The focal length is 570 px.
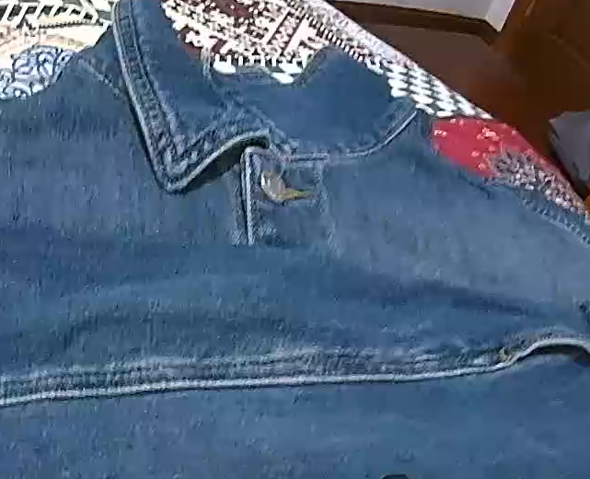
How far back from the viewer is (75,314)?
0.18 m

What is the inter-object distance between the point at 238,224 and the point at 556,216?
22.3 cm

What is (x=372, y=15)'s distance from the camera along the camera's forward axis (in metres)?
1.86

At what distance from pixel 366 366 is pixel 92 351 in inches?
4.04

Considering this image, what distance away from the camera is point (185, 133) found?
0.24 m

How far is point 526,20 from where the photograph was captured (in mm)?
1934

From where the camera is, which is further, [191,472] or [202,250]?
[202,250]

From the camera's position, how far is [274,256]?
23.4 cm

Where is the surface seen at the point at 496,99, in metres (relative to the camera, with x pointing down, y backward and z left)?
(-0.475, -1.762, -0.675)

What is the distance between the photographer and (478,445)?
8.07 inches

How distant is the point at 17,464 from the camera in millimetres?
142

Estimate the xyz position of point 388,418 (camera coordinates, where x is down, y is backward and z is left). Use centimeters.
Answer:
(6.4, -19.9, -3.6)

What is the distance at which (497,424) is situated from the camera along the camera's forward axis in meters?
0.21

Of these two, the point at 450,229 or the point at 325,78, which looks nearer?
the point at 450,229

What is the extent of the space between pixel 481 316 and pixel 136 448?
16.8cm

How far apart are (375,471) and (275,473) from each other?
0.04 m

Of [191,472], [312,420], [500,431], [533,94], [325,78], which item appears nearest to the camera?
[191,472]

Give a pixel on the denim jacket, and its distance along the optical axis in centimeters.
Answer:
(150, 332), 19.1 centimeters
